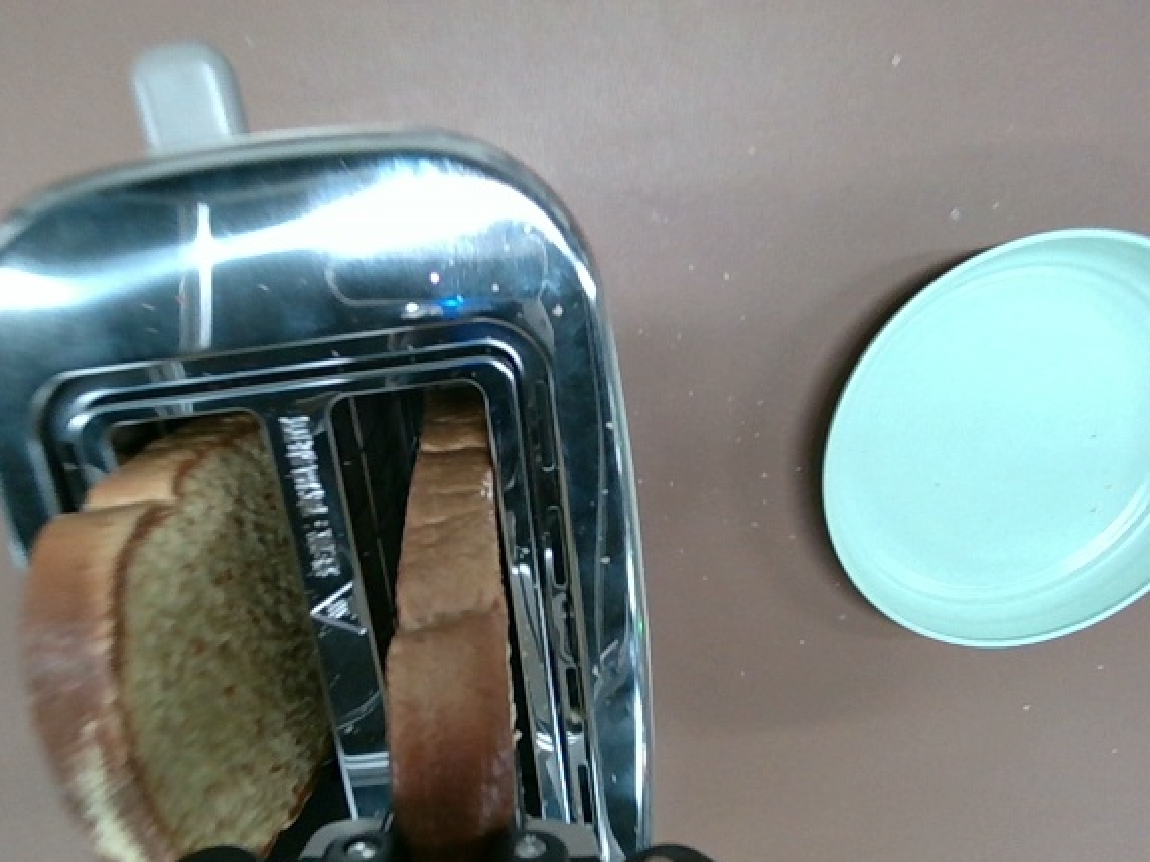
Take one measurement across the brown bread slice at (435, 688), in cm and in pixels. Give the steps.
Real size ≈ 2.0 cm
Endpoints: (386, 691), (511, 685)
Apparent size = sqrt((511 - 386)^2 + (691 - 685)^2) = 125 px
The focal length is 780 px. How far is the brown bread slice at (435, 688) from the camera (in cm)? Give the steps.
Distance = focal length * real size / apparent size = 780 * 2.0 / 125 = 12.5 cm
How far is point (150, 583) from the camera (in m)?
0.159
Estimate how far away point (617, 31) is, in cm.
31.7
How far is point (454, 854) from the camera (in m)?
0.118
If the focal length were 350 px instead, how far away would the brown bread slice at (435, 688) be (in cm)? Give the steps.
Distance = focal length * real size / apparent size = 350 * 2.0 / 125 = 5.6 cm
